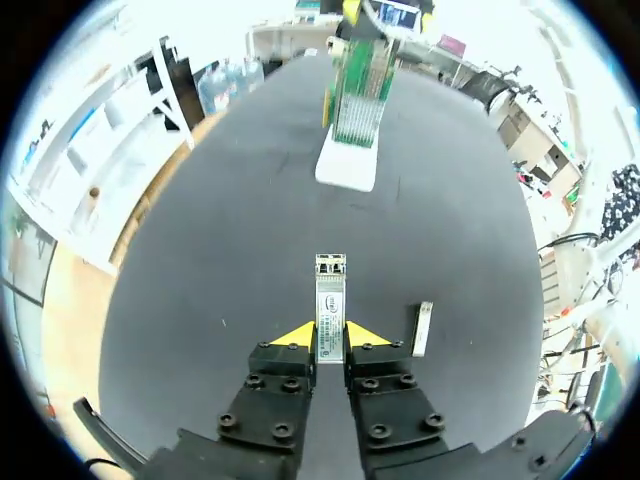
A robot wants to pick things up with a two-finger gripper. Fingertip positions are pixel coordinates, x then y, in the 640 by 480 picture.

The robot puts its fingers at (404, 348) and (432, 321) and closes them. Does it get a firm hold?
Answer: No

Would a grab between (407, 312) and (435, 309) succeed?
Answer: Yes

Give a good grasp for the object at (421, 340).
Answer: [[405, 327], [433, 330]]

